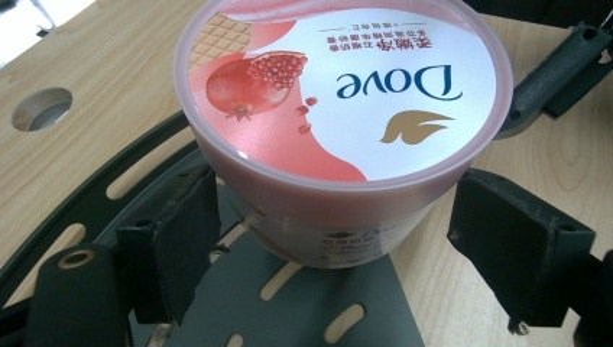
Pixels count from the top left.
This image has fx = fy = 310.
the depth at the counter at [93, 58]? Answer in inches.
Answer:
Approx. 11.6 inches
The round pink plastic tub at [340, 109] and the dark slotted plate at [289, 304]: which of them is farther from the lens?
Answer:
The dark slotted plate
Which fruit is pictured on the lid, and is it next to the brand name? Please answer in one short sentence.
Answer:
A pomegranate is pictured next to the brand name on the lid.
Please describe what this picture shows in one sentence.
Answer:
A pink Dove tub with a pomegranate on its lid is positioned between two black gripper fingers, above a dark slotted plate and a light wood-patterned surface.
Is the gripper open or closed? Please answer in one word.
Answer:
Open
